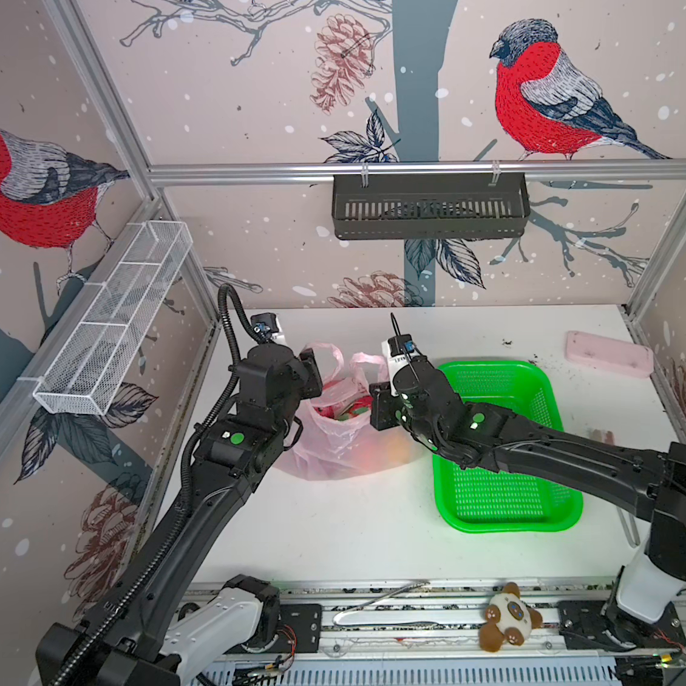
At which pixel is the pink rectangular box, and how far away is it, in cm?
(619, 356), 110.8 cm
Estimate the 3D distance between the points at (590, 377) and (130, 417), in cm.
106.1
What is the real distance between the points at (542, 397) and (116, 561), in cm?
92.3
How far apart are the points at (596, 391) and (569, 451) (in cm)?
67.8
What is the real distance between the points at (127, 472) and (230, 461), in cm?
52.7
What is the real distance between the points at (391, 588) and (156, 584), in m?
0.497
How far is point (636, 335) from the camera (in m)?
1.253
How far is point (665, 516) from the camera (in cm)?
42.7
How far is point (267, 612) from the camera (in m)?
0.654
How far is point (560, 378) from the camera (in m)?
1.106
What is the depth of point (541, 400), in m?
0.969
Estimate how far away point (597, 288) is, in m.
1.242
